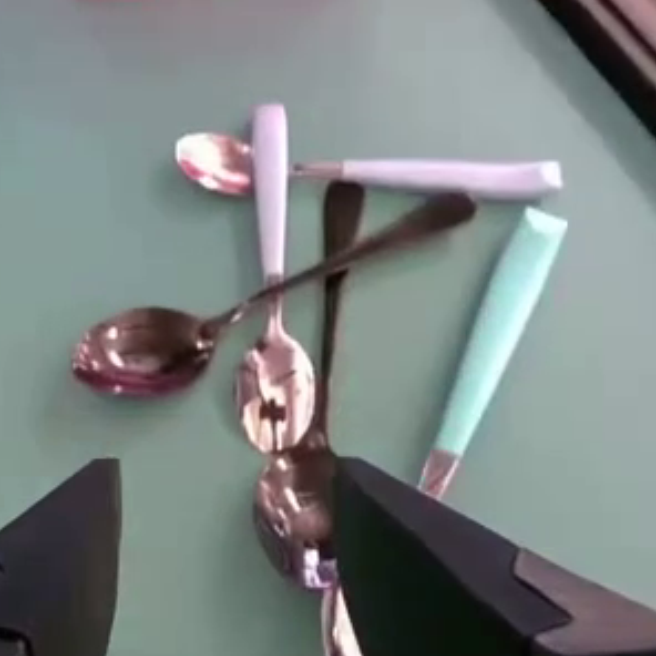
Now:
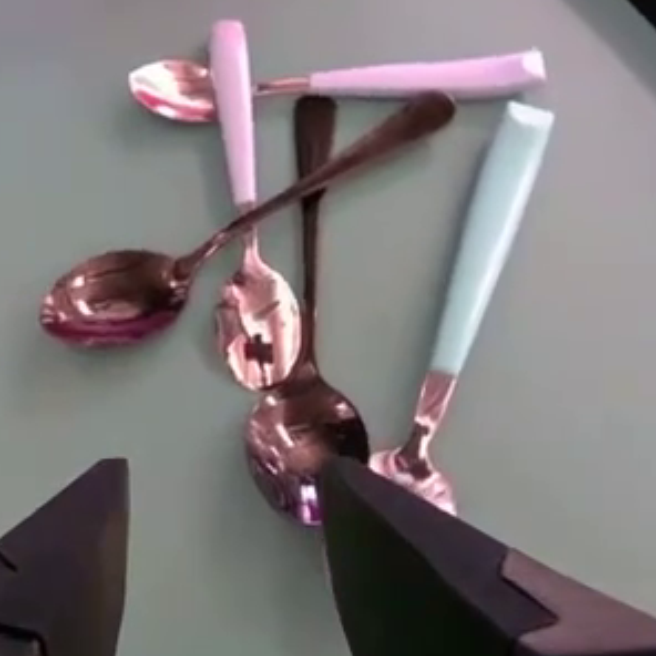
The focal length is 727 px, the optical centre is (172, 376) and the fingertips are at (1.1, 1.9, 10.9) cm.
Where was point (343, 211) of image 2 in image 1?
[363, 292]
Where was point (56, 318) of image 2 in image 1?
[88, 365]
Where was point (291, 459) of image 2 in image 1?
[297, 524]
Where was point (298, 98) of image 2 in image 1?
[330, 182]
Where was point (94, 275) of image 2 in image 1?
[126, 329]
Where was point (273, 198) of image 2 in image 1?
[299, 273]
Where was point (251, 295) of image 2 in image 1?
[270, 362]
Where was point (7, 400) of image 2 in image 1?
[29, 439]
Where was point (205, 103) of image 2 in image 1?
[243, 178]
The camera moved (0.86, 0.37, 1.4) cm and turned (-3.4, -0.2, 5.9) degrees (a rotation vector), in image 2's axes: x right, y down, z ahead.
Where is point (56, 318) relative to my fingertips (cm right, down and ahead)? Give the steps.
Match in image 1: (88, 365)
Lens distortion: small
With the camera's turn undone = (88, 365) rotated by (3.4, 0.2, -5.9) degrees = (87, 330)
Parallax in x = 87 - 56 = 31 px
Pixels from centre = 87 - 172 = -85 px
Depth = (focal length · move right - pixels from centre · move ahead) / parallax = (727 · 0.86 - (-85) · 1.4) / 31 = (625.22 - (-119)) / 31 = 744.22 / 31 = 24.0 cm
Right of the camera = (x - centre x) · depth / focal length = (56 - 172) · 24.0 / 727 = -3.8 cm
Down from the camera = (y - centre y) · depth / focal length = (318 - 376) · 24.0 / 727 = -1.9 cm
From the fingertips = (right, down, depth) - fingertips = (-3.8, -1.9, 24.0) - (1.1, 1.9, 10.9) = (-4.9, -3.8, 13.1) cm
Would closing now pinch that exact spot? no
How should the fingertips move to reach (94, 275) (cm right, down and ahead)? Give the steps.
Match in image 1: (126, 329)
Lens distortion: small
With the camera's turn undone = (126, 329) rotated by (3.4, 0.2, -5.9) degrees = (121, 290)
Parallax in x = 121 - 94 = 27 px
Pixels from centre = 121 - 172 = -51 px
Depth = (focal length · move right - pixels from centre · move ahead) / parallax = (727 · 0.86 - (-51) · 1.4) / 27 = (625.22 - (-71.4)) / 27 = 696.62 / 27 = 25.8 cm
Right of the camera = (x - centre x) · depth / focal length = (94 - 172) · 25.8 / 727 = -2.8 cm
Down from the camera = (y - centre y) · depth / focal length = (275 - 376) · 25.8 / 727 = -3.6 cm
From the fingertips = (right, down, depth) - fingertips = (-2.8, -3.6, 25.8) - (1.1, 1.9, 10.9) = (-3.9, -5.5, 14.9) cm
Would closing now pinch that exact spot? no
